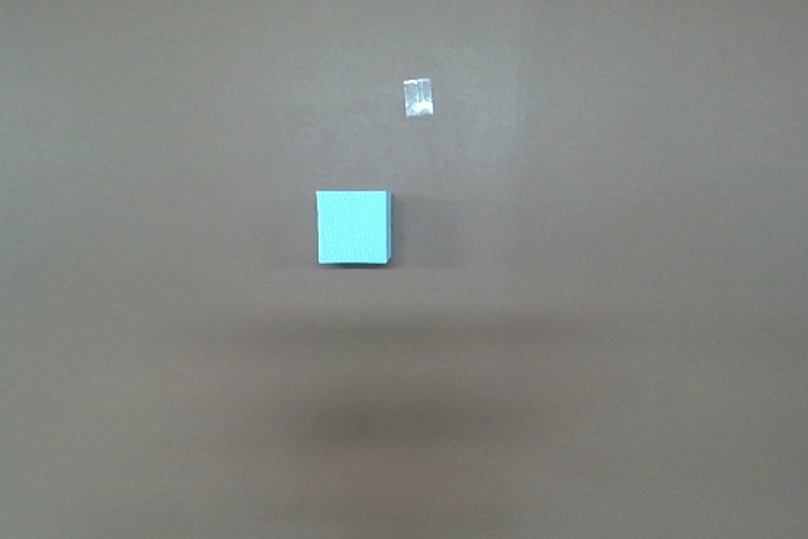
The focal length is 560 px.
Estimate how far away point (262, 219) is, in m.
0.538
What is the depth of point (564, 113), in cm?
49.7
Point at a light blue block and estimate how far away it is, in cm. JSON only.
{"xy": [355, 229], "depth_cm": 47.9}
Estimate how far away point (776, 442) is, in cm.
56.3
